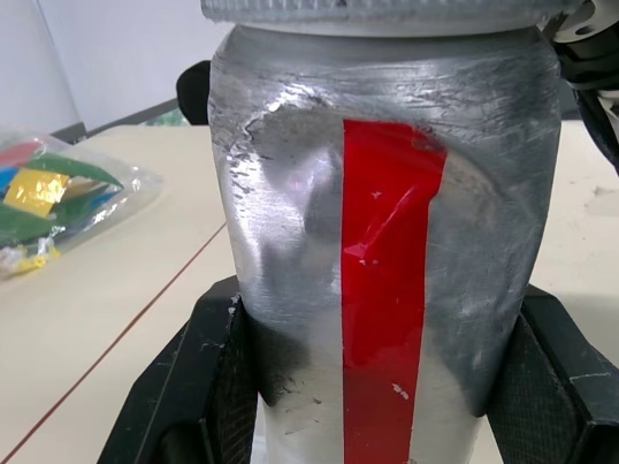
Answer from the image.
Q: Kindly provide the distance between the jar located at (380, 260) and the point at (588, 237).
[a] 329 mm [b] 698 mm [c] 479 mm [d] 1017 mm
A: [a]
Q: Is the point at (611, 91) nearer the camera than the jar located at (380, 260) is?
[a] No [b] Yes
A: [a]
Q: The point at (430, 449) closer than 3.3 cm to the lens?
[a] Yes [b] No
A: [b]
